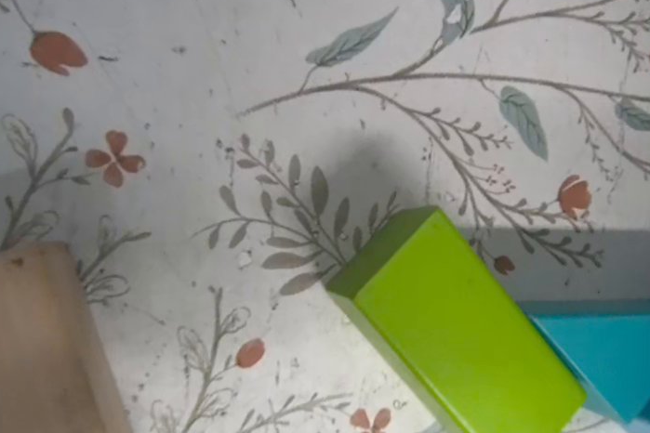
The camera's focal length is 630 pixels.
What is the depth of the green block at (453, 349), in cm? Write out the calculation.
Real size ≈ 3.1 cm
Edges: (411, 387), (512, 299)
Size in the image = sqrt((512 - 411)^2 + (387 - 299)^2) = 134 px
Distance from the camera = focal length * real size / size in the image = 630 * 3.1 / 134 = 14.6 cm
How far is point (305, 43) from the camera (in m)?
0.162
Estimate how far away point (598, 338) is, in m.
0.157
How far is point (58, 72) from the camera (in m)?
0.145
